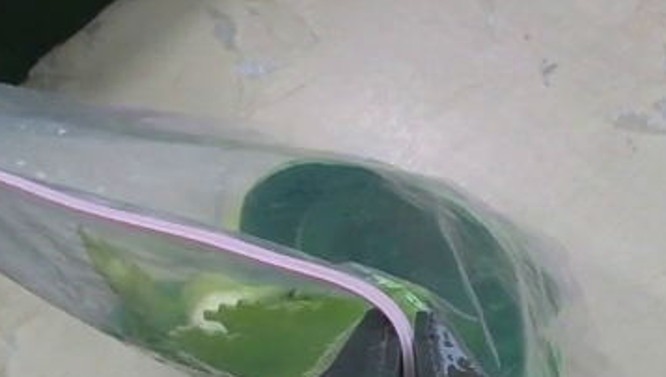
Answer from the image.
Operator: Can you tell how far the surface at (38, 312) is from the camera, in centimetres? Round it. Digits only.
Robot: 49
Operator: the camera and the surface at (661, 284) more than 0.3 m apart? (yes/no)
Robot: yes
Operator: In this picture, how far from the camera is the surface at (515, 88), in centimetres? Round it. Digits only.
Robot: 50
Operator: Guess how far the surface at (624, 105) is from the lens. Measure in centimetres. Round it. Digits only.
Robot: 48
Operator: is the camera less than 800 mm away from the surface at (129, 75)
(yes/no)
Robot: yes
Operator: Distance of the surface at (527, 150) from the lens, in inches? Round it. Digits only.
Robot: 19
